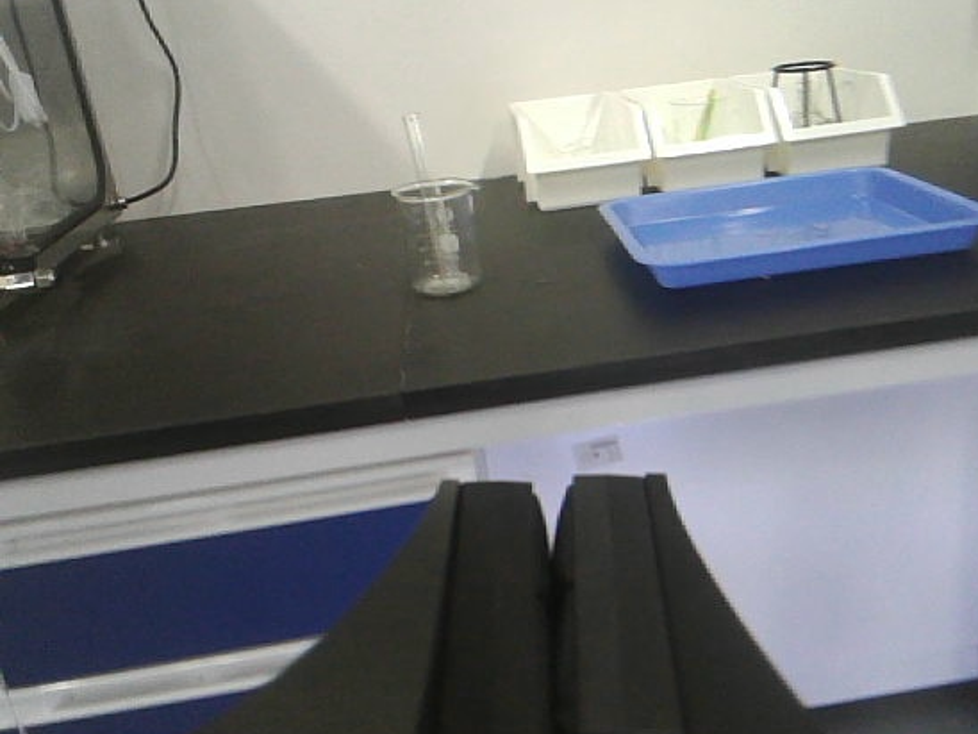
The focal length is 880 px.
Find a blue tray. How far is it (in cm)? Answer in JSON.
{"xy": [834, 218], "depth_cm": 94.4}
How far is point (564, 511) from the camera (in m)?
0.111
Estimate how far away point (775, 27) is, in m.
1.324
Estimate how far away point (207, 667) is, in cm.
71.6
